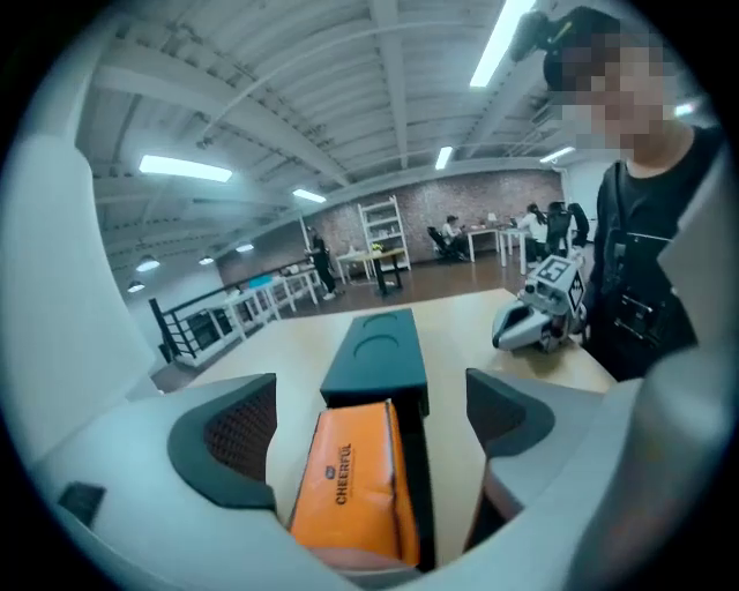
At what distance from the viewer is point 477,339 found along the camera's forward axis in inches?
13.27

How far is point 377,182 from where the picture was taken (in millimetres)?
4002

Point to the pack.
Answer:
(348, 486)

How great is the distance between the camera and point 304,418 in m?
0.247

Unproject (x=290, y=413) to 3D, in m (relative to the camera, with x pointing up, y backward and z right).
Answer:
(-0.211, -0.257, -0.139)

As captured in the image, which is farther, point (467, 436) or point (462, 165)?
point (462, 165)

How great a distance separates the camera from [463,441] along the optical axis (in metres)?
0.161

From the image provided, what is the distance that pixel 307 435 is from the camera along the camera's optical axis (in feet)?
0.708

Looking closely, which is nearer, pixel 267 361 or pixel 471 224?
pixel 267 361

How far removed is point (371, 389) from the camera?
0.670ft

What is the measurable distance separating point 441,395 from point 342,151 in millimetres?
3726

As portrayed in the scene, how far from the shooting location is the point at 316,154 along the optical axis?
7.535 feet

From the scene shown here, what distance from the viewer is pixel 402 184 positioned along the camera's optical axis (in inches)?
154.72

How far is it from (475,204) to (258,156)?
4751 millimetres

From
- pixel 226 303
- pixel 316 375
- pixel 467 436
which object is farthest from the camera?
pixel 226 303

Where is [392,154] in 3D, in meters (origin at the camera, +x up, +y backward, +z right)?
(2.988, -3.114, 0.475)

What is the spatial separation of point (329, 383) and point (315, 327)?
0.390 meters

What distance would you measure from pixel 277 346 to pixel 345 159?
3.836 m
